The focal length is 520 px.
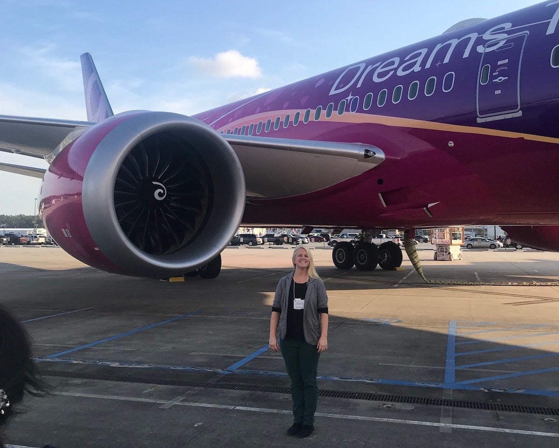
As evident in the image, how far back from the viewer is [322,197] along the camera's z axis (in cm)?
945

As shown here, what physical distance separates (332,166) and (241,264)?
40.4 ft

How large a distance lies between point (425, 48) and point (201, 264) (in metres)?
5.19

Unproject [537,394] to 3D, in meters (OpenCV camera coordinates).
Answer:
(2.04, 1.35, 4.10)

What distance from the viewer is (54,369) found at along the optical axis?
4.96m

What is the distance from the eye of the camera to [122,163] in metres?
6.47

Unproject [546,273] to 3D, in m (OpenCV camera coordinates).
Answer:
(7.92, 1.48, 15.40)

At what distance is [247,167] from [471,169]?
353 centimetres

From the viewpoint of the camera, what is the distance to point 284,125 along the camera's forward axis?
10.6 m

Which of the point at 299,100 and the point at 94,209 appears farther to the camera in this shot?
the point at 299,100

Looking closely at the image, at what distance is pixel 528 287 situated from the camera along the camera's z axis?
1151 cm

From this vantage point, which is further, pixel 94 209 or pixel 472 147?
pixel 472 147

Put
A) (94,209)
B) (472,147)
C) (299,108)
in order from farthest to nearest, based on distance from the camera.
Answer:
(299,108), (472,147), (94,209)

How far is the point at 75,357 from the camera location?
214 inches

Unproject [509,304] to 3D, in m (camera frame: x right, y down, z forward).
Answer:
(3.91, 1.37, 8.82)

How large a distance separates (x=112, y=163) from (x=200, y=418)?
352cm

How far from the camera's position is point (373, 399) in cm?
405

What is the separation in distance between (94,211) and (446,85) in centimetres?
527

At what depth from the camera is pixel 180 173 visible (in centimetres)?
756

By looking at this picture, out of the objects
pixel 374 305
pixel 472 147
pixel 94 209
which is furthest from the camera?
pixel 374 305

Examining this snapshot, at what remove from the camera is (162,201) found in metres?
7.26

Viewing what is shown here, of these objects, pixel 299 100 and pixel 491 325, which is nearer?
pixel 491 325

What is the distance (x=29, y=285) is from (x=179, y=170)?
7751 mm
